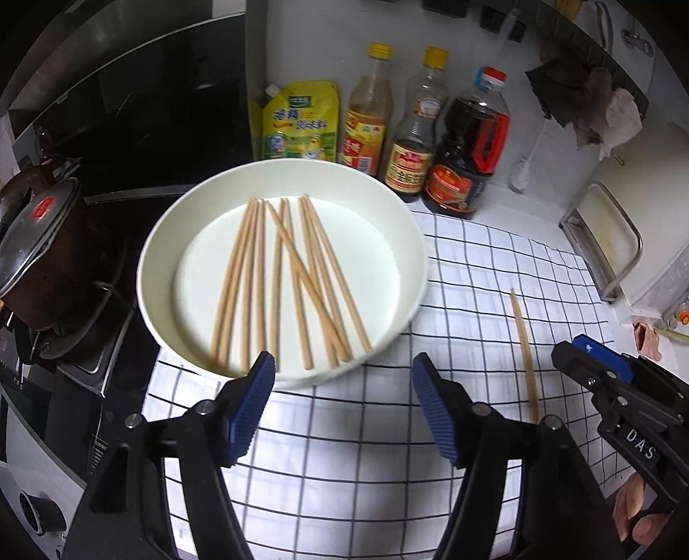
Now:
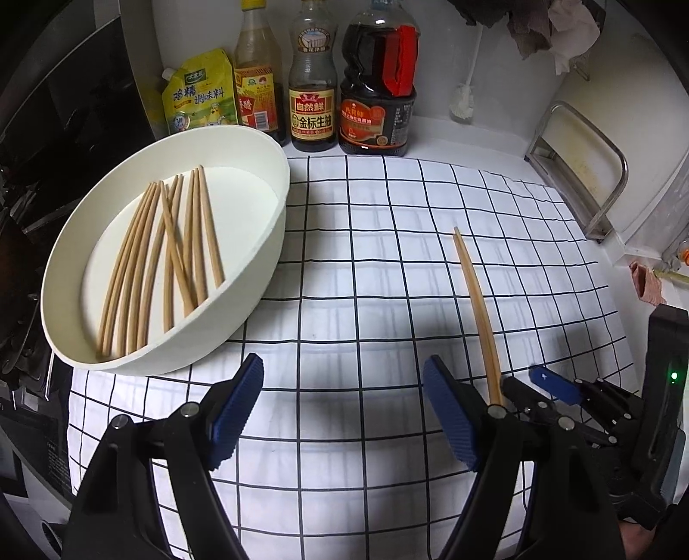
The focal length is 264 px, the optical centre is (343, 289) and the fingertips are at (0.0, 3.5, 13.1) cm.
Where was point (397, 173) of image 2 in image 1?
[472, 237]
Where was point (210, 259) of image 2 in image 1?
[341, 291]
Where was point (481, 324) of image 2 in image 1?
[528, 364]
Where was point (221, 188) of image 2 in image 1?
[333, 223]
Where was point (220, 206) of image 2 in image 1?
[338, 241]
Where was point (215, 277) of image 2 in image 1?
[350, 310]
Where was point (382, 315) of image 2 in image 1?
[466, 353]
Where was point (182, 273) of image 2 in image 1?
[316, 297]
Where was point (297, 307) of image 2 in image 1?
[408, 341]
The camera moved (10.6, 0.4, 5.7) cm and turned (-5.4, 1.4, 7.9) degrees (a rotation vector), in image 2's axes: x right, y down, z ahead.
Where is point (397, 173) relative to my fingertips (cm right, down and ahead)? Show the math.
Match in image 1: (472, 237)
Lens distortion: too large to triangulate
Estimated depth ≈ 29.9 cm
Right of the camera ≈ 6.6 cm
Down from the camera ≈ -14.3 cm
From the fingertips = (right, down, depth) - fingertips = (6.6, -14.3, 29.9) - (0.0, 3.5, 13.1) = (6.6, -17.8, 16.8) cm
Would closing now pinch that exact spot? no
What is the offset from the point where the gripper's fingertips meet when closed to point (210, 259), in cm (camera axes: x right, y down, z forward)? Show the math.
Match in image 1: (341, 291)
Lens distortion: too large to triangulate
Estimated depth ≈ 21.4 cm
Right of the camera ≈ -11.9 cm
Down from the camera ≈ -2.7 cm
From the fingertips = (right, down, depth) - fingertips = (-11.9, -2.7, 21.4) - (0.0, 3.5, 13.1) = (-11.9, -6.2, 8.3) cm
Would closing now pinch that exact spot? no
